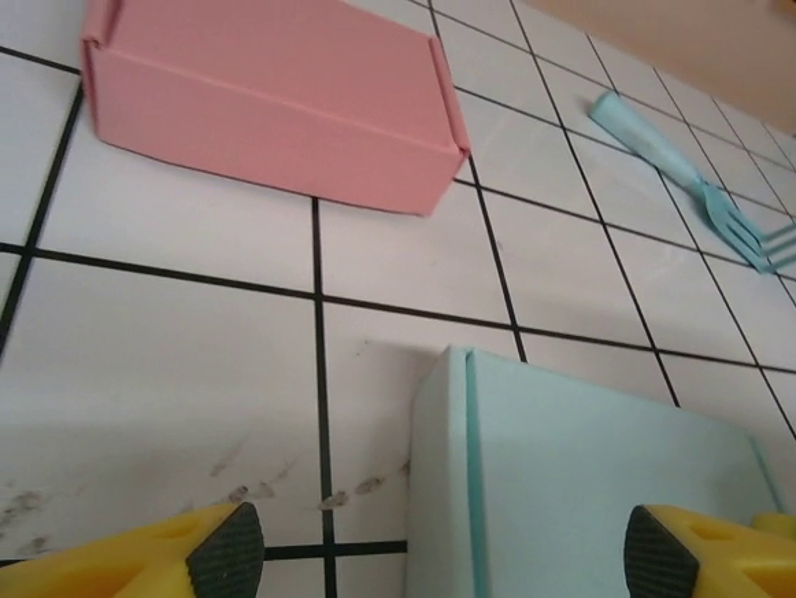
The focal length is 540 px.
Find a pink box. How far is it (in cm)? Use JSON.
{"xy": [324, 99], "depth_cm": 22.6}
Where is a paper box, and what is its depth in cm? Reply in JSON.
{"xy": [535, 462], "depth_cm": 17.7}
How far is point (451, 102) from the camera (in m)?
0.271
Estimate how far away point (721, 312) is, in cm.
37.5
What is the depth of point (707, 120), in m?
0.599
